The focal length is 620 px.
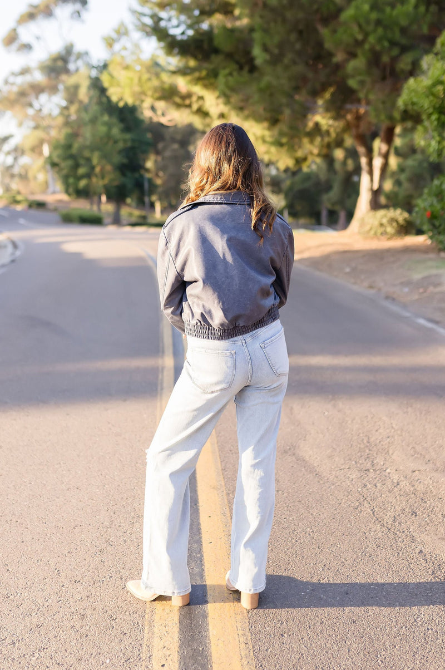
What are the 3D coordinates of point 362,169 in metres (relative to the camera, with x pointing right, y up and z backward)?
(5.10, 6.01, -22.67)

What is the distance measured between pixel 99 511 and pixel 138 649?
3.90 ft

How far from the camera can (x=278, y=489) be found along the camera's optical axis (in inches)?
157

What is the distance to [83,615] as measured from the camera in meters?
2.80

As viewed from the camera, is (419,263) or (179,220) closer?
(179,220)

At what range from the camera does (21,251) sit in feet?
74.3

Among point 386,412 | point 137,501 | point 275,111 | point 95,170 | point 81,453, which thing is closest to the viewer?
point 137,501

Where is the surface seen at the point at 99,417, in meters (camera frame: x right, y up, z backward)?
(-1.04, -0.70, -5.27)

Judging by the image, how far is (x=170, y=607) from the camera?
287cm

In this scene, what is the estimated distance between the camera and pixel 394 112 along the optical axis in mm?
16500

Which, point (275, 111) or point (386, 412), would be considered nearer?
point (386, 412)

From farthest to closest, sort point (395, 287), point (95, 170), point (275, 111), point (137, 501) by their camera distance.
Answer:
point (95, 170), point (275, 111), point (395, 287), point (137, 501)

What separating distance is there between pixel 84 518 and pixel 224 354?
5.44 ft

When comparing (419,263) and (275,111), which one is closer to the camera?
(419,263)

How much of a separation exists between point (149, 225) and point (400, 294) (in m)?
38.8

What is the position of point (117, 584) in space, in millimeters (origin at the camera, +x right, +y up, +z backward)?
(-507, -1207, -3023)

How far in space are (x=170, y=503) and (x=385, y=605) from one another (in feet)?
3.70

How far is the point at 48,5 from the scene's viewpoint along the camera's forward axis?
6969 cm

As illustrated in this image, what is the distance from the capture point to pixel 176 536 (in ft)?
9.04

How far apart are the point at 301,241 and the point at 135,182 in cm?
3989

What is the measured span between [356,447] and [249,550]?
6.70 ft

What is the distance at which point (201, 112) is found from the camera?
928 inches

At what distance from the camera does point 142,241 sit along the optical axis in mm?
25344
